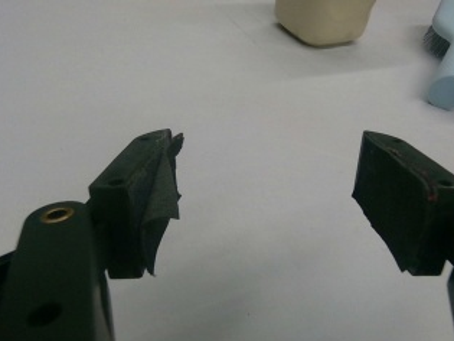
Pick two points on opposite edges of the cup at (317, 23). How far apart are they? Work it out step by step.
True span ≈ 9.0 cm
Edges: (278, 23), (366, 23)
Apparent span = 366 − 278 = 88 px
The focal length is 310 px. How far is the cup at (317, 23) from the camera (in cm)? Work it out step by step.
Depth = focal length × true span / apparent span = 310 × 9.0 / 88 = 31.7 cm
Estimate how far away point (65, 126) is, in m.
0.190
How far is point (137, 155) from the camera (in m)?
0.088
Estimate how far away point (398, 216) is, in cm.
8.8
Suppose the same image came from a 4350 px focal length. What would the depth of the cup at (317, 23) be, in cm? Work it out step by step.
Depth = focal length × true span / apparent span = 4350 × 9.0 / 88 = 444.9 cm
